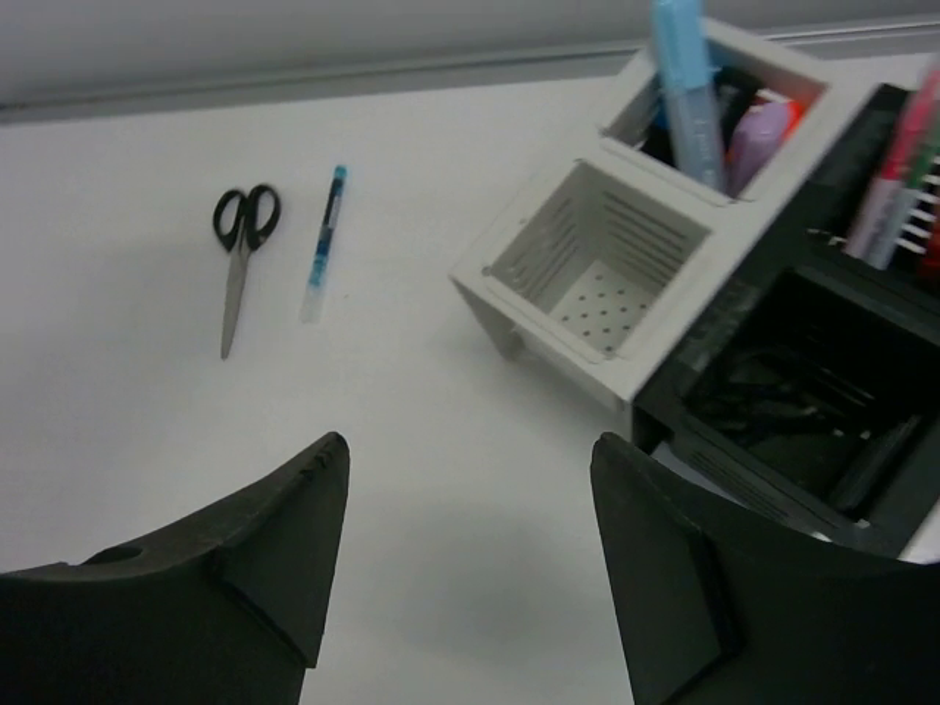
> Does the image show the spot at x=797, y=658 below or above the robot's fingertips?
Below.
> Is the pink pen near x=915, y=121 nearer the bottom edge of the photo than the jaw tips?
No.
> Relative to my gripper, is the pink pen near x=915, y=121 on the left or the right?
Right.
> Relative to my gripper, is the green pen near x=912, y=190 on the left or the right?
Right.
